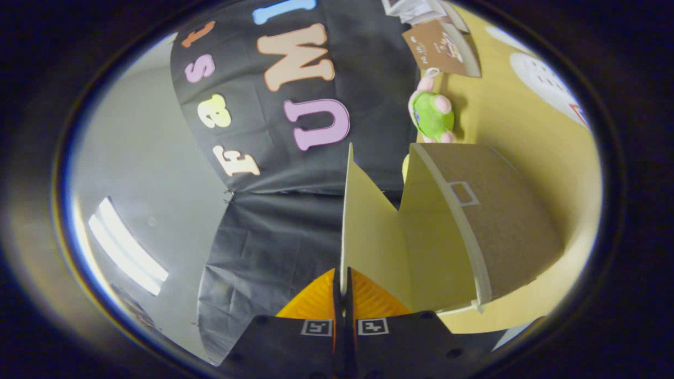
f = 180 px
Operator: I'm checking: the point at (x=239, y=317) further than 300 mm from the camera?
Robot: Yes.
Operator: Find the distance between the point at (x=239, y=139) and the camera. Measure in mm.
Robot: Approximately 924 mm.
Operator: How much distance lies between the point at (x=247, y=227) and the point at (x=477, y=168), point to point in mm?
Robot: Approximately 1194 mm.
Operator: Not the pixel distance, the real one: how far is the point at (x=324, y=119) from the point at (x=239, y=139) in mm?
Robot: Approximately 531 mm.
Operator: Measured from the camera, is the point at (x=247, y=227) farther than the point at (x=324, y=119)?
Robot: Yes.
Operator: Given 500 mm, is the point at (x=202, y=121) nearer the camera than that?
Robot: No.
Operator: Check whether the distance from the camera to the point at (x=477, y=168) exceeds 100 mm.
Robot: Yes.
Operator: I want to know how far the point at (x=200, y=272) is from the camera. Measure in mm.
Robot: Approximately 971 mm.
